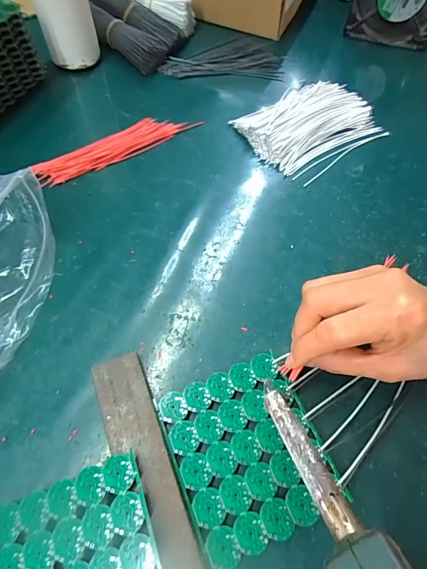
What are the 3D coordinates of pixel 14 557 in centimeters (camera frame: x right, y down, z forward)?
(-11.6, 16.0, 19.8)

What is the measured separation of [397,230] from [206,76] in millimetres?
323

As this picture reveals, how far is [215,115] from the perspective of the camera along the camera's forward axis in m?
0.419

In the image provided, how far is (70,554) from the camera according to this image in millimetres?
195

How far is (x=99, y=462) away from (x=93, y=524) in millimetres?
38

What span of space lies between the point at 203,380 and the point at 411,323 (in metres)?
0.146

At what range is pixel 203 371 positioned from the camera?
0.263 meters

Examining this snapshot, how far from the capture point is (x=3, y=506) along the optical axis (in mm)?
212

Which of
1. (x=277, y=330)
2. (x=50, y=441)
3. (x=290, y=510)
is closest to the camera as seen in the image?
(x=290, y=510)

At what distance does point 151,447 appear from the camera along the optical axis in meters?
0.223

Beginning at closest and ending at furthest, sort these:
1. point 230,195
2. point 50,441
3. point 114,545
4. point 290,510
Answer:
point 114,545, point 290,510, point 50,441, point 230,195

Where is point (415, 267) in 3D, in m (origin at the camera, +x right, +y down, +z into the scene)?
(0.187, -0.016, 0.314)

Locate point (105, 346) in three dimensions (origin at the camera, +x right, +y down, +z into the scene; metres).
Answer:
(-0.087, 0.050, 0.272)

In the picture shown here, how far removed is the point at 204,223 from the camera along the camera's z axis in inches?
13.25

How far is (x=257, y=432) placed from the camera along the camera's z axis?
23.5cm

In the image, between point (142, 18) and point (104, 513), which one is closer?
point (104, 513)

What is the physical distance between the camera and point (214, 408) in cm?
24.4

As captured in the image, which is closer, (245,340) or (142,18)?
(245,340)

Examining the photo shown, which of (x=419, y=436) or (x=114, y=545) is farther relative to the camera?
(x=419, y=436)

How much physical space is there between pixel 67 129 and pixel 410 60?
1.623 feet

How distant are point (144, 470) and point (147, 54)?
483 millimetres

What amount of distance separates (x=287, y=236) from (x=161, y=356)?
0.542 feet

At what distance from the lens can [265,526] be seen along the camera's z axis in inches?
8.22
